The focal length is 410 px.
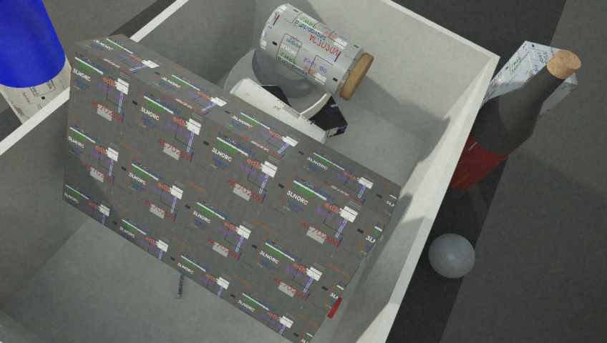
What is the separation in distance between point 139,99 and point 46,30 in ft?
0.68

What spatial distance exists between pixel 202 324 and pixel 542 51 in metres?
0.64

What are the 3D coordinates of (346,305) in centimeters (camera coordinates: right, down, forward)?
(6.2, 19.2, 59.1)

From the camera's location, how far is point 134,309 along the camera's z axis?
0.54 metres

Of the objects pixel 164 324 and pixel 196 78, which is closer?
pixel 196 78

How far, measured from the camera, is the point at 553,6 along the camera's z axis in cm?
107.0

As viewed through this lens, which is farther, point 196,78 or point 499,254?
point 499,254

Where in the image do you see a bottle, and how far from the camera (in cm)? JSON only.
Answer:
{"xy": [507, 123], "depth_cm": 54.5}

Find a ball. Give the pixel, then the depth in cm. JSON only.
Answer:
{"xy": [452, 255], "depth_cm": 59.5}

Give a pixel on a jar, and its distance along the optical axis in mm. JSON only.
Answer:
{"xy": [315, 51], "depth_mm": 535}

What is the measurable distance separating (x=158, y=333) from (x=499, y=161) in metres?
0.53

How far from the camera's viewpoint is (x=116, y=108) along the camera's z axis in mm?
378

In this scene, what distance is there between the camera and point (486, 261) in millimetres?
1443

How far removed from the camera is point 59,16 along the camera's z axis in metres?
1.63

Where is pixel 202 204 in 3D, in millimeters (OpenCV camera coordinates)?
(-95, 31, 390)

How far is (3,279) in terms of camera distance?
482 millimetres

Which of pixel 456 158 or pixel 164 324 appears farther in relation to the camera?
pixel 164 324

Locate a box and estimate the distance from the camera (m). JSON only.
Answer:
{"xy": [217, 186], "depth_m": 0.373}

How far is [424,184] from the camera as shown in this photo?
1.741 feet

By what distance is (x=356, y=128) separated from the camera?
75.1 cm

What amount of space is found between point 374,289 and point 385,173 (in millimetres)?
285
